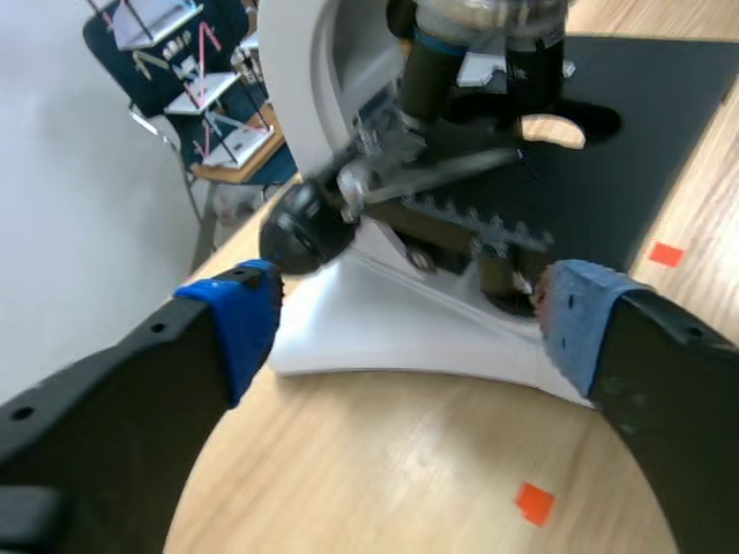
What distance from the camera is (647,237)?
0.480 feet

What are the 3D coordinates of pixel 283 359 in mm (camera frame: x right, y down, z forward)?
(-67, 56, 339)

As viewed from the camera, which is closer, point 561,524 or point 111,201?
point 561,524

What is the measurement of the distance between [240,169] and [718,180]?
97.8cm

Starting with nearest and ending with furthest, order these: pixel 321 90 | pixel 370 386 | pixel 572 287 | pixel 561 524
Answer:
pixel 572 287 < pixel 321 90 < pixel 561 524 < pixel 370 386

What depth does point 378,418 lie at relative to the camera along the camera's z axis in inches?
12.87

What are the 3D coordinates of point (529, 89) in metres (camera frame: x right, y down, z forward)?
(0.061, -0.077, 0.177)

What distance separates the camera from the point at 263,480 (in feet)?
1.05

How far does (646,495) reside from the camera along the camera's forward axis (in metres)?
0.25

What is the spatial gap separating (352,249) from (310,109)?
0.402 feet

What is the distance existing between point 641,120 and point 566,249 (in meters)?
0.07

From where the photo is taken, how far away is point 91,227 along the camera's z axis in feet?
3.85

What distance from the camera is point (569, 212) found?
156 millimetres

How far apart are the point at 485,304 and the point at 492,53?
0.449 ft

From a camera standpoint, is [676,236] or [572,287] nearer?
[572,287]

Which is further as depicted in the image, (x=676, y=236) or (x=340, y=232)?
(x=676, y=236)

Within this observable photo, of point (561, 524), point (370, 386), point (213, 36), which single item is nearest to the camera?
point (561, 524)

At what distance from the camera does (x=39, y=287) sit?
42.36 inches

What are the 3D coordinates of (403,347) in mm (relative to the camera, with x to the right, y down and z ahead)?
(20, 42, 302)

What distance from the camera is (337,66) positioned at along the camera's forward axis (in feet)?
0.73

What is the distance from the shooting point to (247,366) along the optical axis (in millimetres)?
117

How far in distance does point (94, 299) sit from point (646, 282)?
4.107ft

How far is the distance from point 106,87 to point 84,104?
8.2 cm
